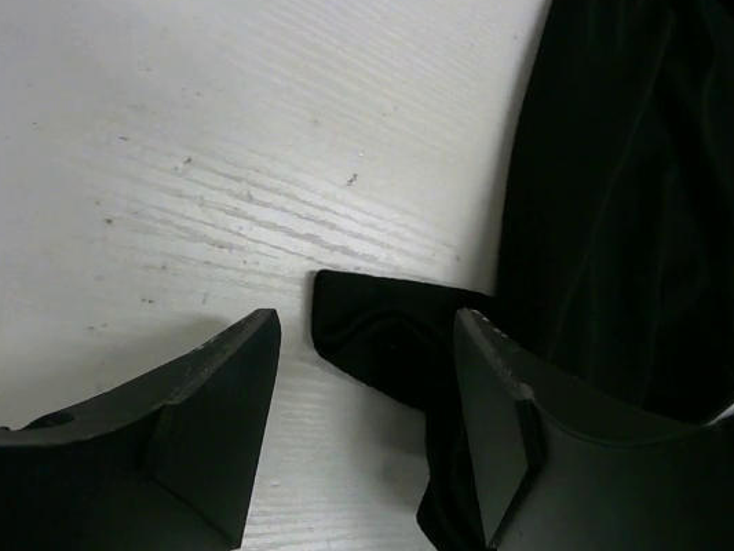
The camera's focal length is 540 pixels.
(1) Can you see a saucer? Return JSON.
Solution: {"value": false}
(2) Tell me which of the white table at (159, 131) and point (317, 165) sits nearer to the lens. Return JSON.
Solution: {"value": "white table at (159, 131)"}
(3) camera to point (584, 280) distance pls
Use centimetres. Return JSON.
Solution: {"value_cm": 23.4}
